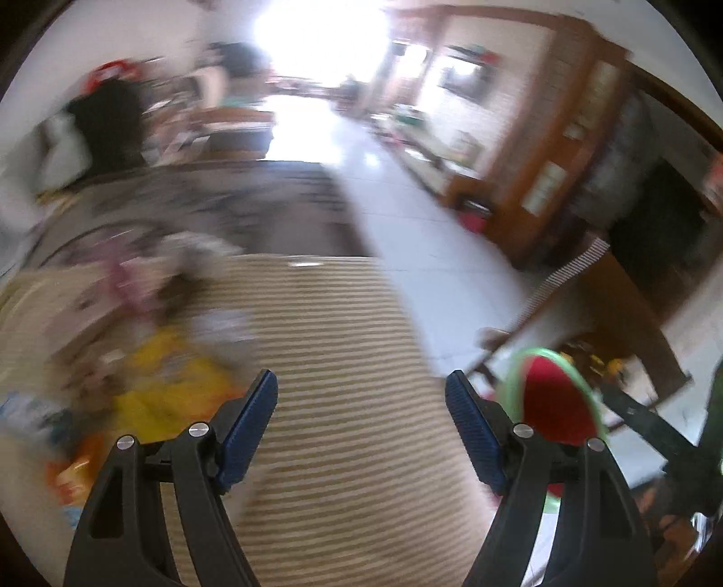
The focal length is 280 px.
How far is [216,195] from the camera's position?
0.445 m

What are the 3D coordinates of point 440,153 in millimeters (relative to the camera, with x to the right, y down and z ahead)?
(786, -1517, 2414)

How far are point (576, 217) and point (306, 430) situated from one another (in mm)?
2592

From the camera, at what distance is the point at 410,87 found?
9.621 feet

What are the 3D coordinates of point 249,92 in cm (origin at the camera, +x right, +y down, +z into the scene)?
(-118.5, -223.8, 212.3)

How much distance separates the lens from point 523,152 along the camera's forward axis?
5.745 ft

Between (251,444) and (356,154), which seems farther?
(356,154)

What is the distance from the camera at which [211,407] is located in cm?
20.2

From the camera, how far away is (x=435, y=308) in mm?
1511

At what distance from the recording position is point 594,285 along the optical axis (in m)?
0.444

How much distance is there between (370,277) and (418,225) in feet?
5.887

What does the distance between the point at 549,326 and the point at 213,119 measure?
262.9cm

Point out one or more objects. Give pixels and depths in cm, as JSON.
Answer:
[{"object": "striped cloth", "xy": [344, 343], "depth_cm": 32.4}, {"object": "bin", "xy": [554, 402], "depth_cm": 37.3}]

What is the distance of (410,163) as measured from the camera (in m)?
2.652

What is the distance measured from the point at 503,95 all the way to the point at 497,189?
1.002m

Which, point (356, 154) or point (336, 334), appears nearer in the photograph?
point (336, 334)

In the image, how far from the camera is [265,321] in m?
0.311
